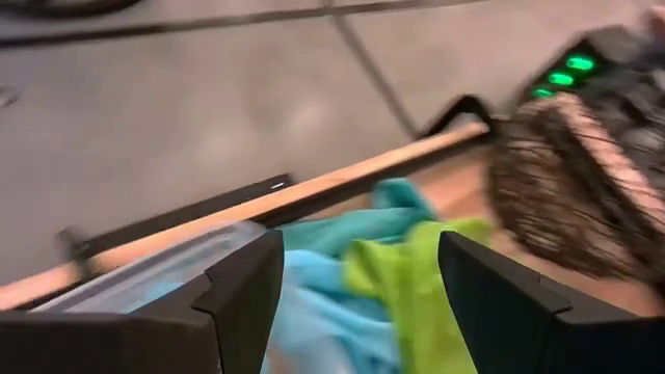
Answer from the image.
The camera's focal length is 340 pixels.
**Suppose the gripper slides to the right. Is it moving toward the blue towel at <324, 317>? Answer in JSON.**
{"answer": false}

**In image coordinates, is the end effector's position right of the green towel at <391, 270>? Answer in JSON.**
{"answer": false}

